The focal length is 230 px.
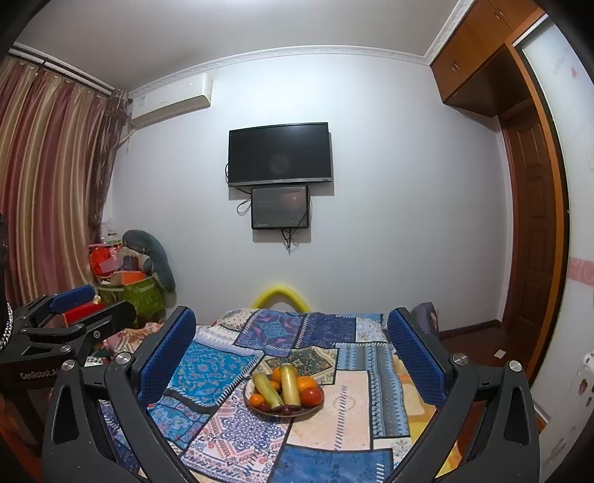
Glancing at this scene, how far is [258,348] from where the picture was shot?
0.71 m

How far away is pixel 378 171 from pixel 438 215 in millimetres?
576

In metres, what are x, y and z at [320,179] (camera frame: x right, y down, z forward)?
(0.207, -0.447, 1.489)

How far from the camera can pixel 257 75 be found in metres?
1.52

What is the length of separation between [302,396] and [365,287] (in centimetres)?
126.5

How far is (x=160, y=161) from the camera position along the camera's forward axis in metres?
1.67

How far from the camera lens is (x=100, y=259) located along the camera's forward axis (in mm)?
1369

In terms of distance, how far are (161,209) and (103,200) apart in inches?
28.11

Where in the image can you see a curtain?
[48, 193]

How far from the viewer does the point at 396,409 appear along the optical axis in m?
0.39

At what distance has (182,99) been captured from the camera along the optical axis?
1462 mm

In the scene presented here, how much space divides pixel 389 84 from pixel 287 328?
75.45 inches

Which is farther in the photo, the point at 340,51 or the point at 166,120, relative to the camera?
the point at 166,120

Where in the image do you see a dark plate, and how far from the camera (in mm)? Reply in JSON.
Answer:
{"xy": [312, 411], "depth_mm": 418}

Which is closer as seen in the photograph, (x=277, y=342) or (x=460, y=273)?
(x=277, y=342)

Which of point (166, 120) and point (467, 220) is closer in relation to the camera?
point (467, 220)

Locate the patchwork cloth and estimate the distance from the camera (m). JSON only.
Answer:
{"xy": [356, 420], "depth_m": 0.377}

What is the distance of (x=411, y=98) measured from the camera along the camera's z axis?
1401 mm

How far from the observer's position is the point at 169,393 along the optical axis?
432 millimetres

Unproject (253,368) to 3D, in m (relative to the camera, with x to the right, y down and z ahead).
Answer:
(-0.105, 0.360, 0.603)
